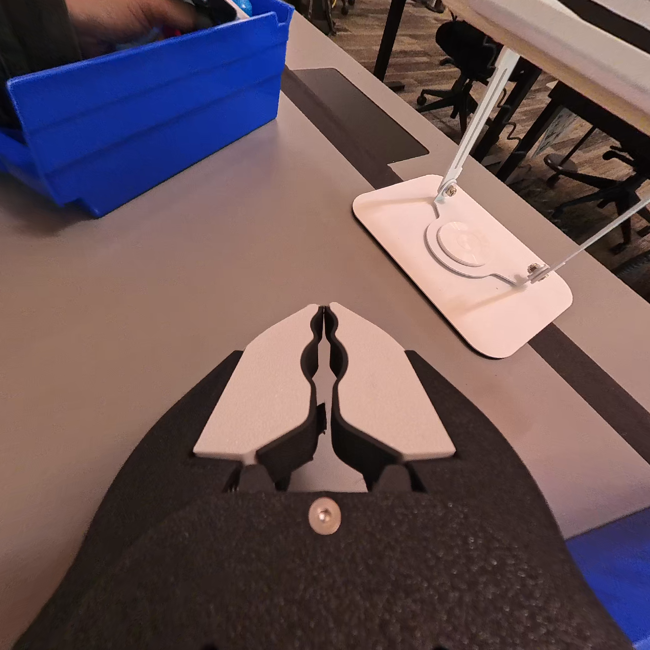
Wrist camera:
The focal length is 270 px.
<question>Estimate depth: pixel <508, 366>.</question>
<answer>Around 0.24 metres.</answer>
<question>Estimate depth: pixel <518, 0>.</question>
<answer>Around 0.16 metres.</answer>
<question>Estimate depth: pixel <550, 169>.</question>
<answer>Around 1.98 metres.</answer>
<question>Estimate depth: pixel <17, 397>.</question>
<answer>Around 0.17 metres.</answer>
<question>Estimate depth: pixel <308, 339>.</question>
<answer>Around 0.10 metres.</answer>
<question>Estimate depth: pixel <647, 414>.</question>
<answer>Around 0.24 metres.</answer>
